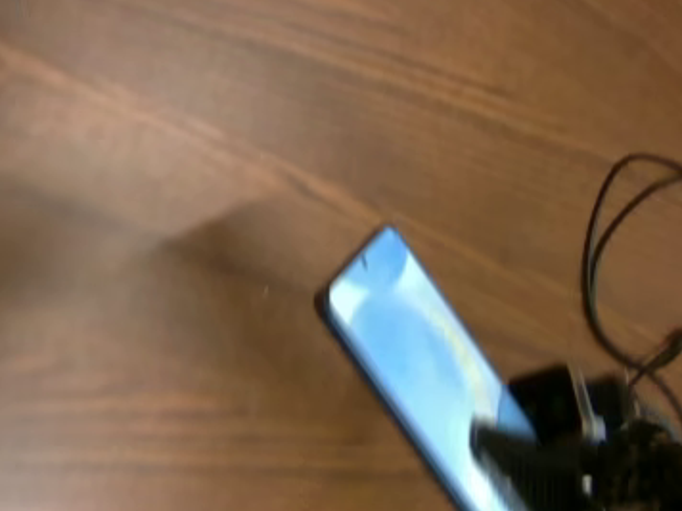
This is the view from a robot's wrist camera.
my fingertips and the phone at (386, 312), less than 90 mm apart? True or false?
false
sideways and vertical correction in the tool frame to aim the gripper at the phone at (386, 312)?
right 53 mm; down 72 mm
